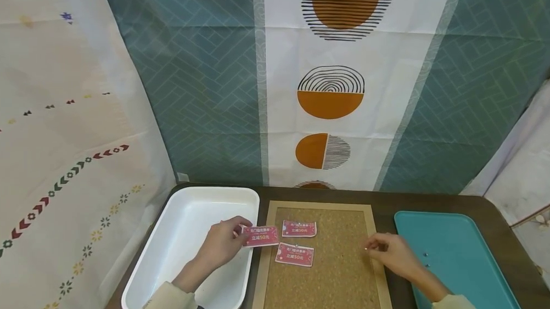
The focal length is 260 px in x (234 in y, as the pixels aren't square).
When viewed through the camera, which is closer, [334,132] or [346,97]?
[346,97]

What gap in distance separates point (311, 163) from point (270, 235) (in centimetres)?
25.1

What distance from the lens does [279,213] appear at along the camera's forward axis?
0.741 metres

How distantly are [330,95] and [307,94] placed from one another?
0.173ft

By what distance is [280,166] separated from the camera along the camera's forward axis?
0.759 m

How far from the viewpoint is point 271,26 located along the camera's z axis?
502mm

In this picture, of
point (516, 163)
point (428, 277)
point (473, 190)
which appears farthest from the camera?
point (473, 190)

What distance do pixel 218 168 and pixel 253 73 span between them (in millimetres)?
357

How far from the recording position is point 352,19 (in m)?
0.483

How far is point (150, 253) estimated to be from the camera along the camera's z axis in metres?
0.632

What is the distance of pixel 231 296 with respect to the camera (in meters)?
0.545

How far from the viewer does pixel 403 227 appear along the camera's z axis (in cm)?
67.1

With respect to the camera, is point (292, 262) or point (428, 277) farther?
point (292, 262)

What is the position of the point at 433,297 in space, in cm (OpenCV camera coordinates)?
(29.1, 29.3, 45.4)

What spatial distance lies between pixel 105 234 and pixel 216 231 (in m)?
0.290

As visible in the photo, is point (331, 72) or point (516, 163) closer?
point (331, 72)

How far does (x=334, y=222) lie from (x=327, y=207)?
2.24 inches

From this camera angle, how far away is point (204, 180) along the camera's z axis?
2.777ft

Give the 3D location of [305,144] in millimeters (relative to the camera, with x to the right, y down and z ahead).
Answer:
(84, -31, 696)

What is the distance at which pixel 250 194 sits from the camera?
0.723m

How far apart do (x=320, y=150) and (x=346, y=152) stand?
0.072 metres

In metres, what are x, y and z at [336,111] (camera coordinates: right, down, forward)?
(0.149, -0.114, 0.618)

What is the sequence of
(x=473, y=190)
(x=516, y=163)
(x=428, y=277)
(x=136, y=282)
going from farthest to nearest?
(x=473, y=190)
(x=516, y=163)
(x=136, y=282)
(x=428, y=277)
